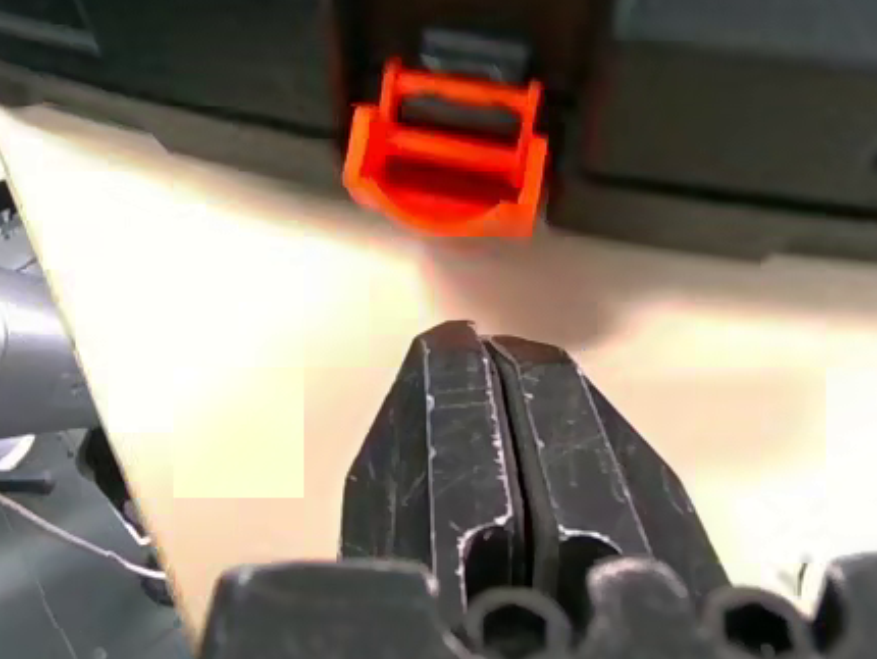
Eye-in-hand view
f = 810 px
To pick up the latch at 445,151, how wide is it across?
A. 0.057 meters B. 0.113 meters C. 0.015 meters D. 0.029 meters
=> D. 0.029 meters
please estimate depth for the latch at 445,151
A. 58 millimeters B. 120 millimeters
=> B. 120 millimeters
